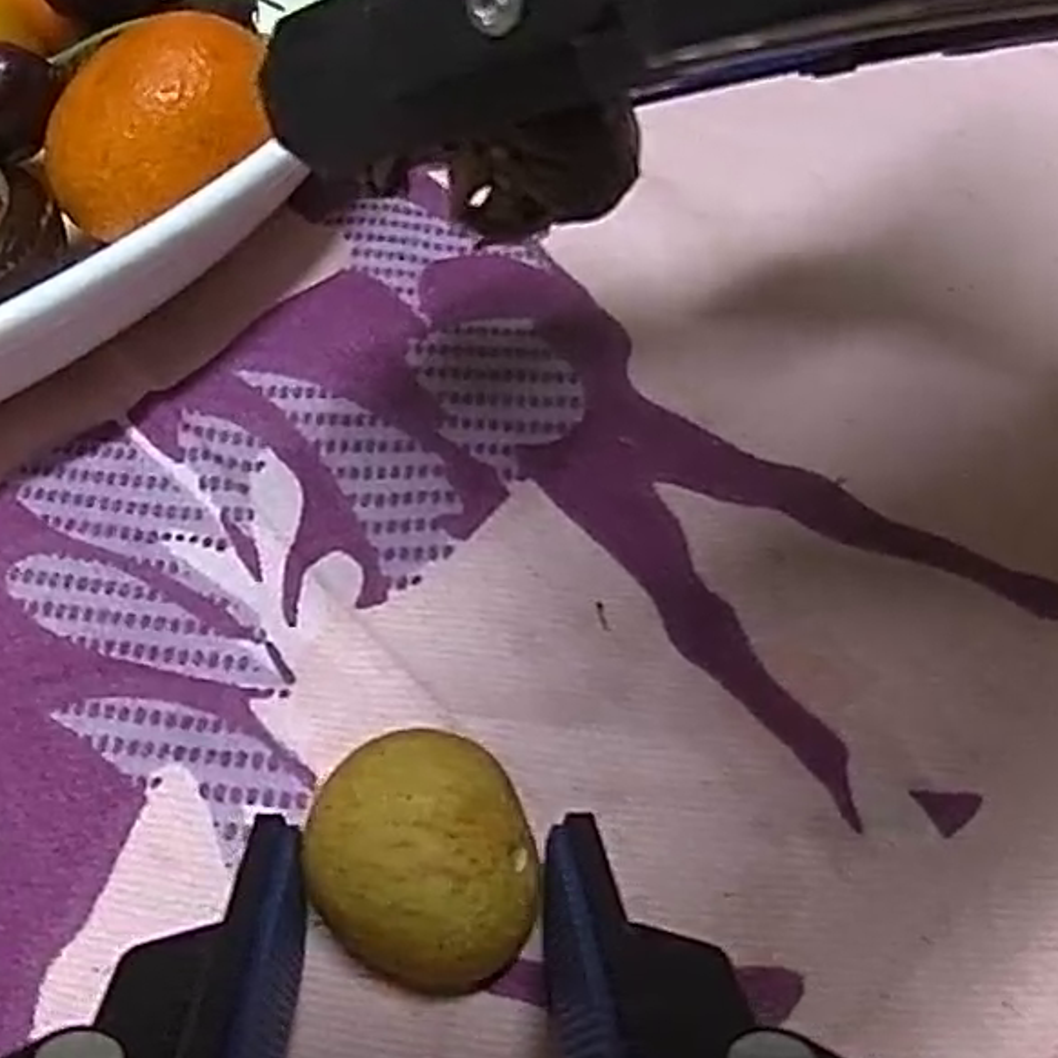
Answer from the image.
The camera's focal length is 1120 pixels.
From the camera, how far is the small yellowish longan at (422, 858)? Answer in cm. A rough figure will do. ~11 centimetres.
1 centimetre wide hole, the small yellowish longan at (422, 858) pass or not No.
